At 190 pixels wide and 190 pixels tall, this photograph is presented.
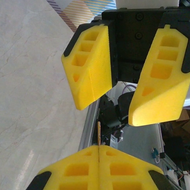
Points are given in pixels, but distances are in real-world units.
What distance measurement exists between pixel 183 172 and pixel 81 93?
110.4 cm

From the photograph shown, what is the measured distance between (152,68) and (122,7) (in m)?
0.08

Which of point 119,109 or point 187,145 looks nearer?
point 119,109

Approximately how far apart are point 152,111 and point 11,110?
28.3cm

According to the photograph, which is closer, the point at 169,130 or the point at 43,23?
the point at 43,23

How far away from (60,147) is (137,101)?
30.8cm

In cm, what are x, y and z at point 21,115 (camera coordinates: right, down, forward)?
(-14.3, 4.1, 30.5)

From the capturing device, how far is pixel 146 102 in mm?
78

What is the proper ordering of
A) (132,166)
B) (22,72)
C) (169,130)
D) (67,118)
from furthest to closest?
(169,130)
(67,118)
(22,72)
(132,166)

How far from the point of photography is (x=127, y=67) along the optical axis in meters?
0.15

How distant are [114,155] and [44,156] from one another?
27.5 cm

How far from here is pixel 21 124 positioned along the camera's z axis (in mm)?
299

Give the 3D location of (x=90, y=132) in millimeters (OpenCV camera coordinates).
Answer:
(-13, 108, 449)

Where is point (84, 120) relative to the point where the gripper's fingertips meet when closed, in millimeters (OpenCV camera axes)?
(-34, 37, 354)

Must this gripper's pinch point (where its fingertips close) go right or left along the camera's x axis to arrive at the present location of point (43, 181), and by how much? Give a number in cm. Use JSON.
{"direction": "left", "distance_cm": 2.2}

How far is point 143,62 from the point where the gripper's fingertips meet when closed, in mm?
88

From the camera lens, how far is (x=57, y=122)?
0.37 metres

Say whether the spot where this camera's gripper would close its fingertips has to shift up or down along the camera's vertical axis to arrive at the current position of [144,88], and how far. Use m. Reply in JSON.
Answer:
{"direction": "up", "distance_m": 0.039}

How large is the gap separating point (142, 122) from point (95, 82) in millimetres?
43

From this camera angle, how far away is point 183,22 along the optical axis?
97 mm

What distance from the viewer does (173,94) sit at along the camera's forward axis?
0.263ft

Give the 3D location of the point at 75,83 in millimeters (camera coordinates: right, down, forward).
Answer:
(-12, -7, 97)

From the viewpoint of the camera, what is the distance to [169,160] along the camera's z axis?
2.741 feet

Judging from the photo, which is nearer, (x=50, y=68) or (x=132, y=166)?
(x=132, y=166)

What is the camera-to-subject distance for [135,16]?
0.395 feet

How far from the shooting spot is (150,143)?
2.537ft

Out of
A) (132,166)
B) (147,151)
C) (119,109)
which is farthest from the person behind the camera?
(147,151)
